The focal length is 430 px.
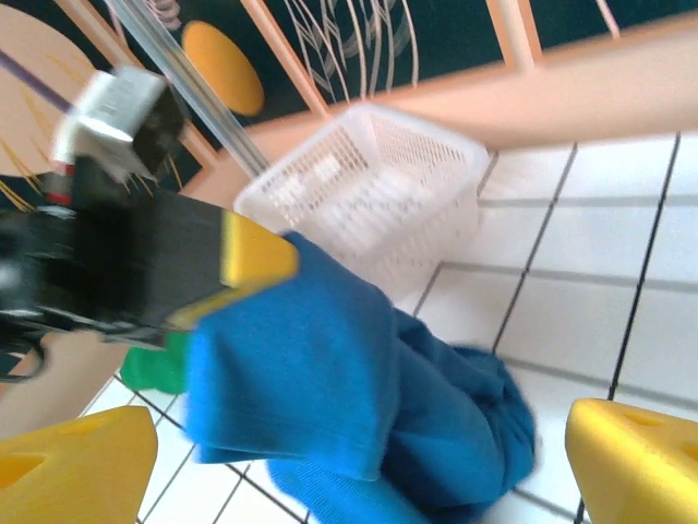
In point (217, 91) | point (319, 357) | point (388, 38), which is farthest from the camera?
point (217, 91)

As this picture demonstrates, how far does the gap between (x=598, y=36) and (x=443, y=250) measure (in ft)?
0.878

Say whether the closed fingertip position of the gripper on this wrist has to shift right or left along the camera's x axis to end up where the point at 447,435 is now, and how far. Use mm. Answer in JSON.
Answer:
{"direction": "right", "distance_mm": 57}

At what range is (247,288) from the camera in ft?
0.612

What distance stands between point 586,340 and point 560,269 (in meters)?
0.084

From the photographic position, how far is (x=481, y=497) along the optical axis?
29.4cm

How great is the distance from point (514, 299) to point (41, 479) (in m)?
0.414

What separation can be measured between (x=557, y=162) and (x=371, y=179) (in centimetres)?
28.8

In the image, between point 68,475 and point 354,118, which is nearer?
point 68,475

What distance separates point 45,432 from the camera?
3.06 inches

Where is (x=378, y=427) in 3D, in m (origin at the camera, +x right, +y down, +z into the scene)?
(0.014, 0.075, 0.200)

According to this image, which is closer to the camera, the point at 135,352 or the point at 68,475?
the point at 68,475

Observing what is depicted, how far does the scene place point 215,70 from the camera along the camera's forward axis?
0.793 meters

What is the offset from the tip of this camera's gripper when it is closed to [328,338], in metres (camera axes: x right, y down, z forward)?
(-0.011, -0.001, 0.104)

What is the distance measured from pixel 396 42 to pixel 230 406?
52.9 cm

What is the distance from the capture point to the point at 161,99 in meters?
0.210

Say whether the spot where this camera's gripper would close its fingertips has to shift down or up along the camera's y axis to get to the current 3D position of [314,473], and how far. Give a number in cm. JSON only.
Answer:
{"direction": "down", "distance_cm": 8.3}

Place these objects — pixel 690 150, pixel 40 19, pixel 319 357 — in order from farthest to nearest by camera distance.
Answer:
1. pixel 40 19
2. pixel 690 150
3. pixel 319 357

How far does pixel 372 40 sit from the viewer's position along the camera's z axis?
1.886 feet

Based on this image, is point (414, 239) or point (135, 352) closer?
point (414, 239)

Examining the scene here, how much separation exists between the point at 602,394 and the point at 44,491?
36.0cm

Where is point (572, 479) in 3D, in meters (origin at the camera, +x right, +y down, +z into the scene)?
(0.157, 0.149, 0.299)

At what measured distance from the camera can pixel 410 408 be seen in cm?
24.2

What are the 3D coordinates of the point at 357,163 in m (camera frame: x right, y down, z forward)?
(0.014, -0.172, 0.717)

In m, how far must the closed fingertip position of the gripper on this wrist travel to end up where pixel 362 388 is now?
0.108

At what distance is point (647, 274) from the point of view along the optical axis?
14.49 inches

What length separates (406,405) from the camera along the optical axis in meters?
0.240
